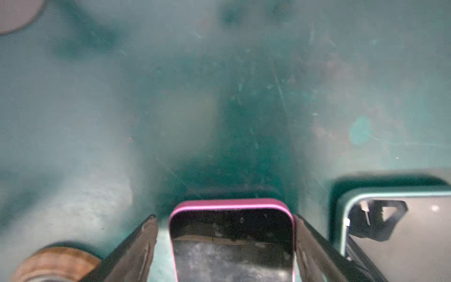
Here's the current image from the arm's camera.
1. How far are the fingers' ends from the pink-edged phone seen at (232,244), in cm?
1.1 centimetres
